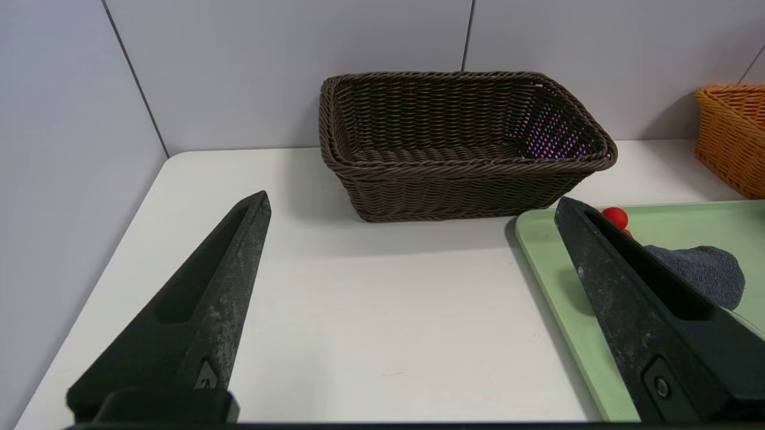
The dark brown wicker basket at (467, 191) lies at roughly 39 cm from the camera.
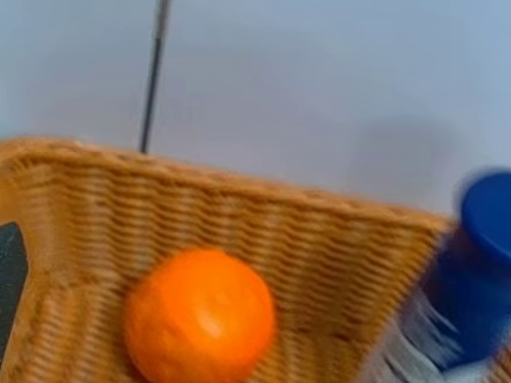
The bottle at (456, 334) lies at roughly 31 cm from the camera.
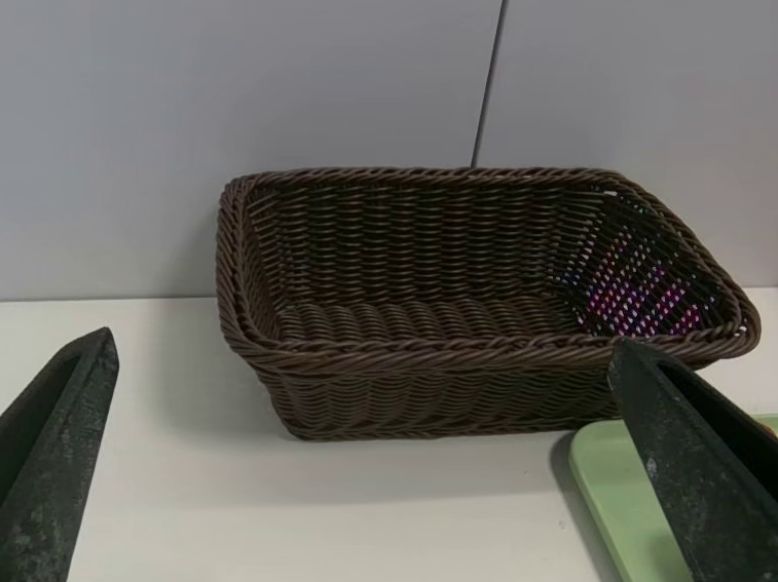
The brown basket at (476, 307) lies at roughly 51 cm from the camera.
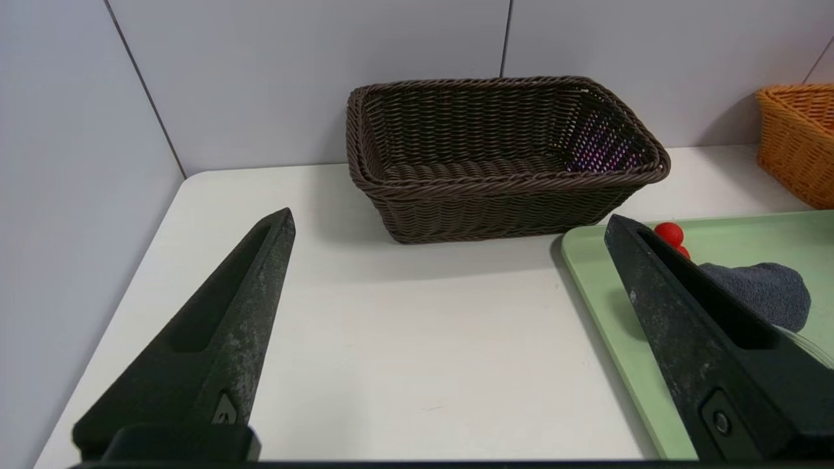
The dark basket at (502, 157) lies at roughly 54 cm from the camera.
